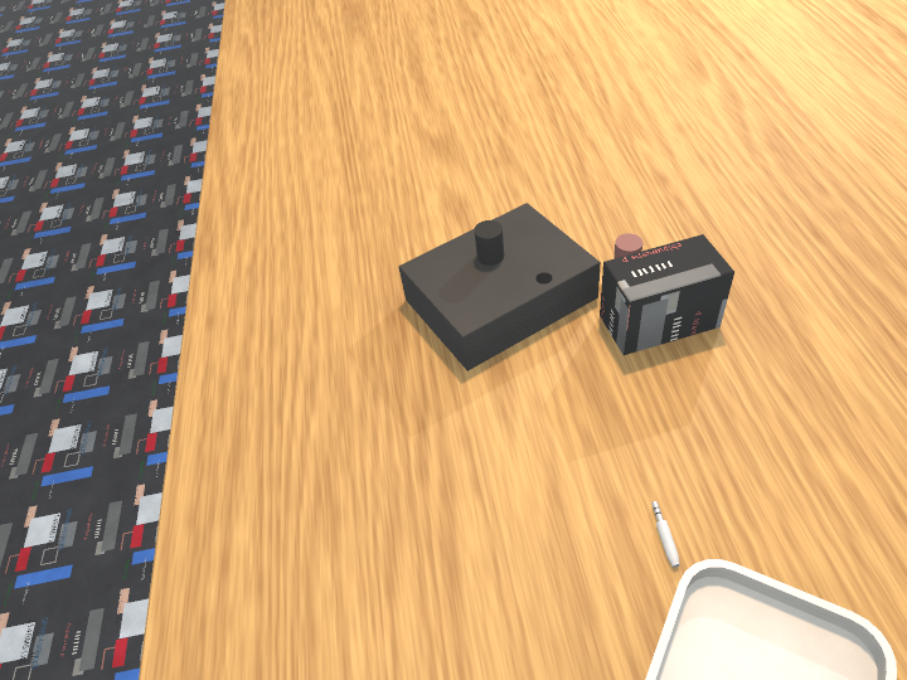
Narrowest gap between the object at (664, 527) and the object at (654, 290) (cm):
12.0 centimeters
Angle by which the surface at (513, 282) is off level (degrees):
0°
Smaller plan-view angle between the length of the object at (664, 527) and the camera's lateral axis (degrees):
83°
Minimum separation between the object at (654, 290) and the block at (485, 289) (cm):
1.6 centimeters
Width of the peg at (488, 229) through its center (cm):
2.1 centimeters
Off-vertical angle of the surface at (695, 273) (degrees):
89°
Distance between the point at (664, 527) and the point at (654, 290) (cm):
15.7 centimeters
